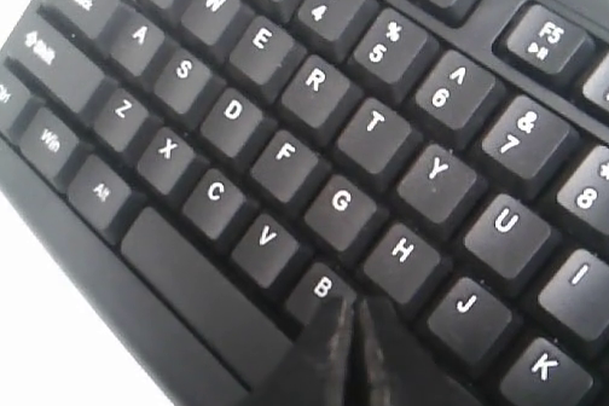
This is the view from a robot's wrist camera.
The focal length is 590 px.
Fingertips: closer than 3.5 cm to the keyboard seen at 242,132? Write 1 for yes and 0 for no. 0
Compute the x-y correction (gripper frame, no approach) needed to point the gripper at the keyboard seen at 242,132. left 2.8 cm, up 3.8 cm
